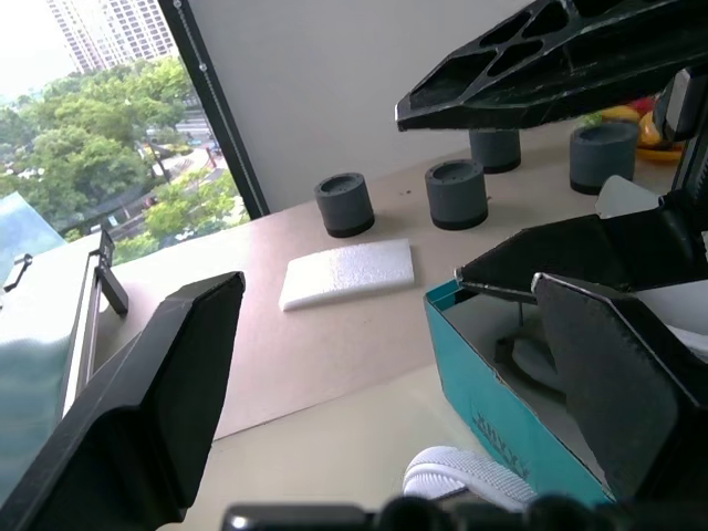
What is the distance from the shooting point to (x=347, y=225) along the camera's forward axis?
49.6cm

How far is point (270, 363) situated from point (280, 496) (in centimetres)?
11.5

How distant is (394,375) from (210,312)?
0.818 feet

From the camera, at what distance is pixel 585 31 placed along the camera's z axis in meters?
0.079

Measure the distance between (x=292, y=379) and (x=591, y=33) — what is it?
30.6 cm

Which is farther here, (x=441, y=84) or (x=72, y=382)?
(x=72, y=382)

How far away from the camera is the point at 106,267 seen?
0.465 metres

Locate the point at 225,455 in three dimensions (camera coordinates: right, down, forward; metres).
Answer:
(-0.092, 0.132, 0.303)

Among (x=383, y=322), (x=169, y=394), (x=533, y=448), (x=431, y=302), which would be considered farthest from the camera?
(x=383, y=322)

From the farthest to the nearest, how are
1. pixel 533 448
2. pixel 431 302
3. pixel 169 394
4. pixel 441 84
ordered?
pixel 431 302
pixel 533 448
pixel 441 84
pixel 169 394

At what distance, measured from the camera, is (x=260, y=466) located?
289 mm

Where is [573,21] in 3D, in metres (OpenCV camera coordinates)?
(0.041, -0.046, 0.080)

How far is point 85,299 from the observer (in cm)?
40.2

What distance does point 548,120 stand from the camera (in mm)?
88

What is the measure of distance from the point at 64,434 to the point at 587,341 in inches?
3.43

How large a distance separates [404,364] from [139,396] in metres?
0.272

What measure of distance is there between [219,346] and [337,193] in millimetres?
409

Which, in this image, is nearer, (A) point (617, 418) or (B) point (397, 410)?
(A) point (617, 418)

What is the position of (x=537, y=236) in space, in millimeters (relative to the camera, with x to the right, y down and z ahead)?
(62, -11, 147)

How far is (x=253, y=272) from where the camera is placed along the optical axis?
0.483 metres

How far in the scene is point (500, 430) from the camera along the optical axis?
212mm

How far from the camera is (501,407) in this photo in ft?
0.658

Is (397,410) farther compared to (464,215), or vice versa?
(464,215)
